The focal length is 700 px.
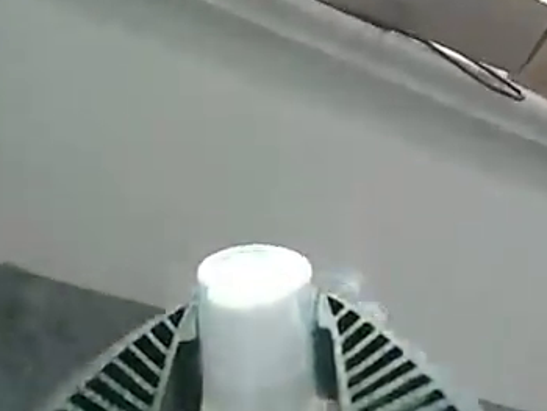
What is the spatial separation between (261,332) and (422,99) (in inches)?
15.98

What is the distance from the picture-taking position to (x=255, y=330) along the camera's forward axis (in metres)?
0.122

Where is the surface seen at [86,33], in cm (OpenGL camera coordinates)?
(-12.1, 11.1, -45.5)

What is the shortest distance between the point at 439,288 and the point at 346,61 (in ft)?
0.698

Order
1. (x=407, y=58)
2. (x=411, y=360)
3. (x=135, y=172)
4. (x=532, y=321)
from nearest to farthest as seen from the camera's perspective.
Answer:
(x=411, y=360), (x=407, y=58), (x=135, y=172), (x=532, y=321)

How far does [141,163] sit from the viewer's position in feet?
1.646

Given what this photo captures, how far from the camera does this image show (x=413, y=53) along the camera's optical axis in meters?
0.448

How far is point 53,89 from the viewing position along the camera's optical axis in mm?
470

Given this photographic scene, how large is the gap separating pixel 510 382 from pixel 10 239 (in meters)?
0.440

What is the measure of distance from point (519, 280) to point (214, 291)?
0.509 meters

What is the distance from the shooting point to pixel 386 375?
10.6 centimetres

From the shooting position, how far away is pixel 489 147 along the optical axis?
52.6 cm

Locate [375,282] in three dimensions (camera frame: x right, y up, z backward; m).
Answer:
(0.082, -0.061, -0.567)

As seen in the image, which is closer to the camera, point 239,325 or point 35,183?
point 239,325

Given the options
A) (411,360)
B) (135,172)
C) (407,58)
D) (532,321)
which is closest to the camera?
(411,360)

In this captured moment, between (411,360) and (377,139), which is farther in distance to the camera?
(377,139)

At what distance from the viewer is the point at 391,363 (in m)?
0.110

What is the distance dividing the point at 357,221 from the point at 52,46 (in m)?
0.252

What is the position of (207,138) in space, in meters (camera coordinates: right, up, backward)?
(-0.047, 0.048, -0.498)

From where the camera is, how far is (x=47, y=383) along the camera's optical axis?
0.425 metres

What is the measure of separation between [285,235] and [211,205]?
0.203ft

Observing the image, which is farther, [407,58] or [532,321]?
[532,321]

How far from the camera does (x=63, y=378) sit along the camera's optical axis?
43.5 cm
